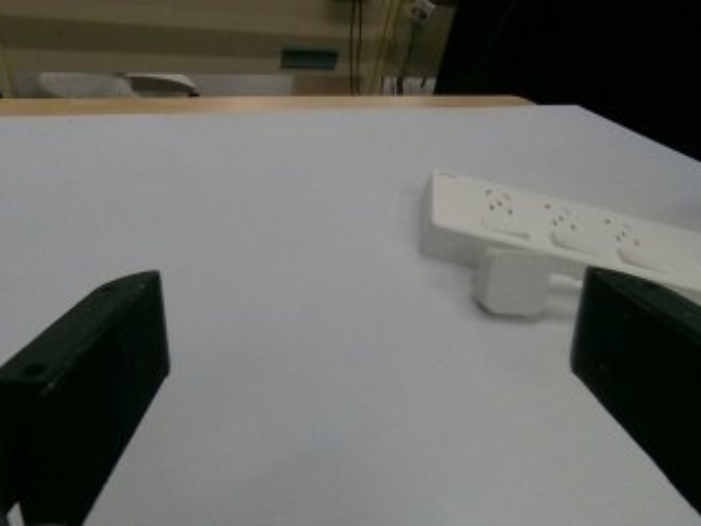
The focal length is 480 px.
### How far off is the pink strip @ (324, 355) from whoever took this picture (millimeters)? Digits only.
Not in frame.

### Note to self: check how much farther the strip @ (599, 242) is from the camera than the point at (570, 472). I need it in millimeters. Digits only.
122

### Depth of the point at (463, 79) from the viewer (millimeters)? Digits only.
1619

